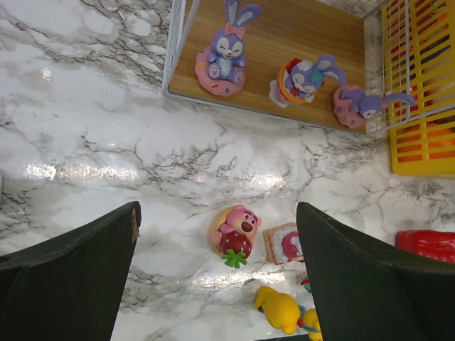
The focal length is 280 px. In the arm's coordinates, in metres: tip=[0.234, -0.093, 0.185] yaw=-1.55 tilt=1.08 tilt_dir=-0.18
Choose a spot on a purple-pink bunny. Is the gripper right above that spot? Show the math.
Purple-pink bunny: pixel (307, 76)
Spot straight below the gripper: (167, 215)
Offset right in the image ≈ 0.126 m
Offset up in the image ≈ 0.144 m
Image right, in the arm's axes = (cos(yaw), sin(yaw)) = (cos(-1.55), sin(-1.55)) = (0.021, -1.000)
Image up, in the arm's axes = (-sin(yaw), cos(yaw)) = (1.000, 0.021)
Move = offset right · image right + offset up · image up = 0.126 · (0.021, -1.000) + 0.144 · (1.000, 0.021) = (0.147, -0.123) m
New position = tip + move = (0.234, -0.093) + (0.147, -0.123) = (0.381, -0.216) m
Distance to move = √(0.147² + (-0.123)²) = 0.192 m
Lined up (within 0.02 m)? 0.192 ≥ 0.02, so no
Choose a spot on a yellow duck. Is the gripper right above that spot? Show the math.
Yellow duck: pixel (280, 308)
Spot straight below the gripper: (167, 215)
Offset right in the image ≈ 0.114 m
Offset up in the image ≈ -0.098 m
Image right, in the arm's axes = (cos(yaw), sin(yaw)) = (cos(-1.55), sin(-1.55)) = (0.021, -1.000)
Image up, in the arm's axes = (-sin(yaw), cos(yaw)) = (1.000, 0.021)
Move = offset right · image right + offset up · image up = 0.114 · (0.021, -1.000) + (-0.098) · (1.000, 0.021) = (-0.096, -0.116) m
New position = tip + move = (0.234, -0.093) + (-0.096, -0.116) = (0.138, -0.209) m
Distance to move = √((-0.096)² + (-0.116)²) = 0.151 m
Lined up (within 0.02 m)? 0.151 ≥ 0.02, so no
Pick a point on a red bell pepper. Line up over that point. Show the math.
Red bell pepper: pixel (427, 243)
Spot straight below the gripper: (167, 215)
Offset right in the image ≈ 0.347 m
Offset up in the image ≈ -0.037 m
Image right, in the arm's axes = (cos(yaw), sin(yaw)) = (cos(-1.55), sin(-1.55)) = (0.021, -1.000)
Image up, in the arm's axes = (-sin(yaw), cos(yaw)) = (1.000, 0.021)
Move = offset right · image right + offset up · image up = 0.347 · (0.021, -1.000) + (-0.037) · (1.000, 0.021) = (-0.030, -0.348) m
New position = tip + move = (0.234, -0.093) + (-0.030, -0.348) = (0.204, -0.441) m
Distance to move = √((-0.030)² + (-0.348)²) = 0.349 m
Lined up before moving (within 0.02 m)? 0.349 ≥ 0.02, so no
